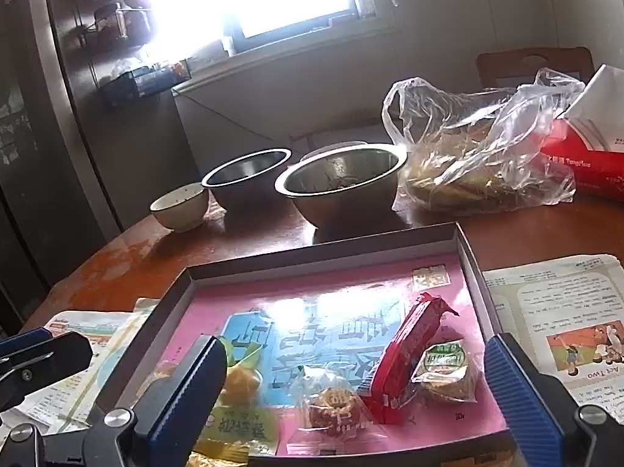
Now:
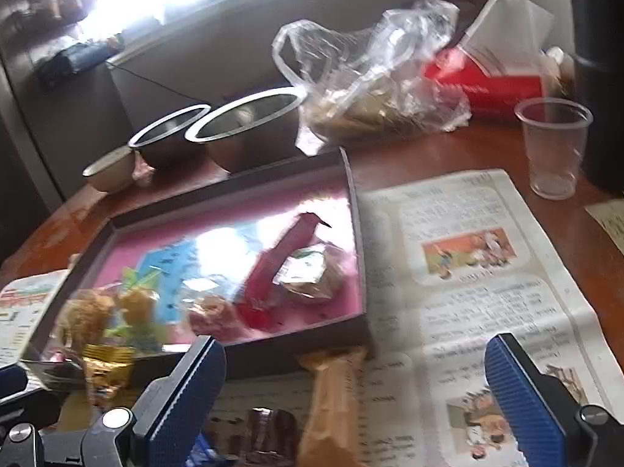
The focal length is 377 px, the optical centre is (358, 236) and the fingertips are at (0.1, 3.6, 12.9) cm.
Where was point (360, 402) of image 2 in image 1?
out of view
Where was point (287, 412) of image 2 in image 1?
out of view
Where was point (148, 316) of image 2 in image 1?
[251, 399]
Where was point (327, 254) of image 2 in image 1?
[465, 350]
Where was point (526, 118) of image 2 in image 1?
out of view
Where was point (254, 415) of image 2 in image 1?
out of view
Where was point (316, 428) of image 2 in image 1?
out of view
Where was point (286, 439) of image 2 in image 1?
out of view
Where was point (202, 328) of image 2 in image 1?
[330, 429]
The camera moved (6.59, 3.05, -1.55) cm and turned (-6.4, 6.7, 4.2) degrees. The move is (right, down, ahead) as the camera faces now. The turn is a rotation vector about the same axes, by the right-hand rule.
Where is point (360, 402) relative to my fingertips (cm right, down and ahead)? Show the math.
In image 1: out of view, so can't triangulate
Depth by eye ≈ 19.4 cm
Right of the camera ≈ 0.1 cm
Down from the camera ≈ 9.2 cm
From the fingertips = (right, down, depth) - fingertips = (0.1, 9.2, 19.4) - (0.1, 3.6, 12.9) = (0.0, 5.6, 6.5) cm
Between the fingers? no
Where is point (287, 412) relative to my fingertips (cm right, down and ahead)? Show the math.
In image 1: out of view, so can't triangulate
Depth by eye ≈ 17.9 cm
Right of the camera ≈ -3.7 cm
Down from the camera ≈ 9.2 cm
From the fingertips = (right, down, depth) - fingertips = (-3.7, 9.2, 17.9) - (0.1, 3.6, 12.9) = (-3.8, 5.6, 5.0) cm
Between the fingers? no
